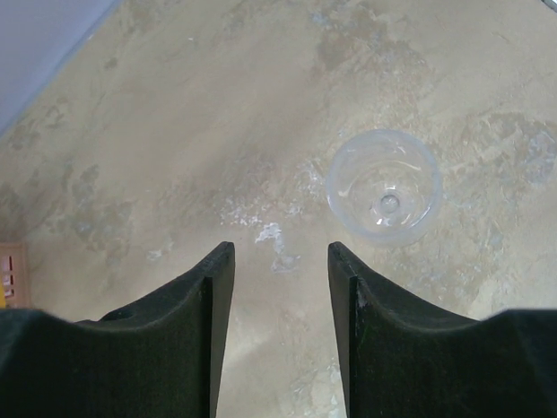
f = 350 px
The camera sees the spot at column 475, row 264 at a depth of 0.32 metres.
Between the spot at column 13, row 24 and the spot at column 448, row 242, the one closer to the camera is the spot at column 448, row 242.
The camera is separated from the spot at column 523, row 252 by 0.31 metres.
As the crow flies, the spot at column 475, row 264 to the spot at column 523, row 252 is 0.04 metres.
